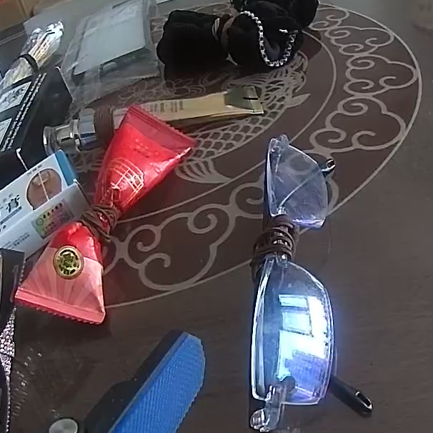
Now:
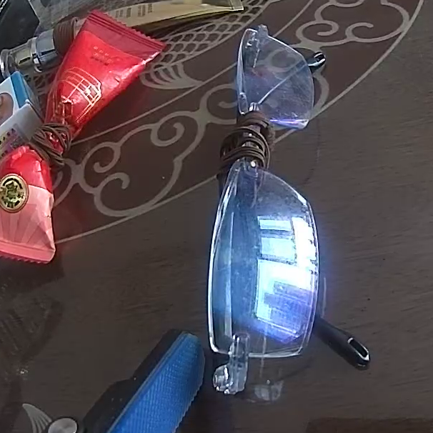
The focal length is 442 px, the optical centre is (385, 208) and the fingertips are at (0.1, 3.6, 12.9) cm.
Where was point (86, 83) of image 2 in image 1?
[131, 172]
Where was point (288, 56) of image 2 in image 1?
[304, 161]
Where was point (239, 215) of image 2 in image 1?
[267, 294]
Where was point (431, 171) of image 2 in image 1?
[423, 264]
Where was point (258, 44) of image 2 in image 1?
[279, 151]
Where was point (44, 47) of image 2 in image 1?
[85, 130]
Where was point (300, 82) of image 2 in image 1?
[315, 187]
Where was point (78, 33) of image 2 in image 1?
[119, 124]
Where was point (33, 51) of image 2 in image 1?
[74, 131]
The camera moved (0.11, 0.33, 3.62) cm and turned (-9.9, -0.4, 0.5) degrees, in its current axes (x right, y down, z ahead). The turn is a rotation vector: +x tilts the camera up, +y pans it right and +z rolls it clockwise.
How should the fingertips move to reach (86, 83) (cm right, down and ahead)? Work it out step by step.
In image 1: (131, 172)
Lens distortion: too large to triangulate
Depth: about 14.1 cm
Right of the camera: about -11.9 cm
Down from the camera: about -5.0 cm
Offset = (right, down, depth) - fingertips = (-11.9, -5.0, 14.1) - (0.1, 3.6, 12.9) = (-12.0, -8.6, 1.2) cm
Is that point where the fingertips would close? no
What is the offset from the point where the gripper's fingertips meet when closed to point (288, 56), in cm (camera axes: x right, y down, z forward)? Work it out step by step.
In image 1: (304, 161)
Lens distortion: too large to triangulate
Depth: about 14.9 cm
Right of the camera: about -3.5 cm
Down from the camera: about -5.4 cm
Offset = (right, down, depth) - fingertips = (-3.5, -5.4, 14.9) - (0.1, 3.6, 12.9) = (-3.6, -9.0, 2.0) cm
Is that point where the fingertips would close? no
